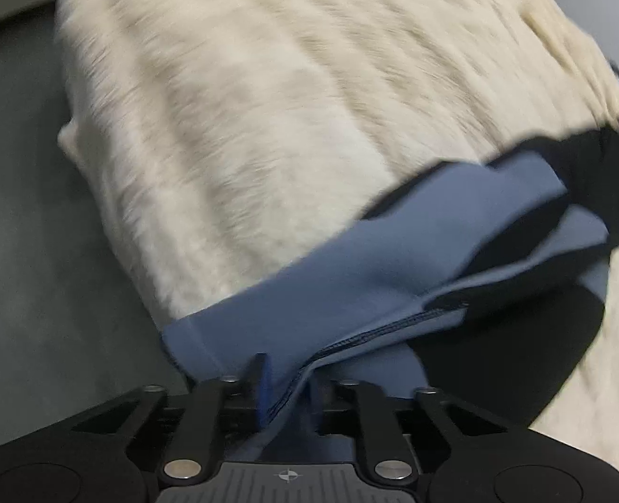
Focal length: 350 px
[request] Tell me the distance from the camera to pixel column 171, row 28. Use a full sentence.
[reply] The picture puts pixel column 171, row 28 at a depth of 21.2 centimetres.
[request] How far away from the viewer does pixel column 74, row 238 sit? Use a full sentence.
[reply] Measured from the camera, pixel column 74, row 238 is 66.0 centimetres away.
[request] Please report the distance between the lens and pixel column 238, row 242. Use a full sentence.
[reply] From the viewpoint of this photo, pixel column 238, row 242 is 18.1 centimetres away.
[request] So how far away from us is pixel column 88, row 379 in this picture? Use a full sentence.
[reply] The z-distance from the camera to pixel column 88, row 379 is 56.5 centimetres.
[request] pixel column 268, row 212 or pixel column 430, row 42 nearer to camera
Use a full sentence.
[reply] Pixel column 268, row 212 and pixel column 430, row 42 differ in depth, and the closer of them is pixel column 268, row 212.
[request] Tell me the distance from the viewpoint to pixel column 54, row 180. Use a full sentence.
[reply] Seen from the camera, pixel column 54, row 180 lies at a depth of 69.2 centimetres.
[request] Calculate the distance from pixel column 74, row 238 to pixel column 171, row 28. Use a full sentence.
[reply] The straight-line distance between pixel column 74, row 238 and pixel column 171, row 28 is 62.3 centimetres.
